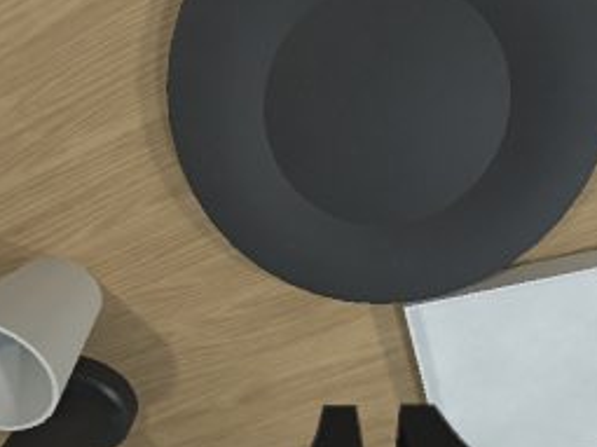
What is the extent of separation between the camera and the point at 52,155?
12.30 inches

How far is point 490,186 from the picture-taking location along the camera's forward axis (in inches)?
11.48

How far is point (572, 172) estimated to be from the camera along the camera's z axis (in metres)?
0.275

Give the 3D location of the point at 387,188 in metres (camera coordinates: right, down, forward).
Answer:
(0.054, -0.021, 0.300)

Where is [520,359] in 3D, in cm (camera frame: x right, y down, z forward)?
(16.0, 9.8, 34.8)

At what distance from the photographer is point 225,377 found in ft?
1.247

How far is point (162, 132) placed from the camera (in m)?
0.300

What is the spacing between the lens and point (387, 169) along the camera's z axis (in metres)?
0.295

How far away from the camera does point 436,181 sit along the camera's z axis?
0.970 ft

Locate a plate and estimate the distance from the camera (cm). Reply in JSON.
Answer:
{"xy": [394, 73], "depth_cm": 27.2}

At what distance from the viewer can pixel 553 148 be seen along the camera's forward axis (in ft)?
0.899
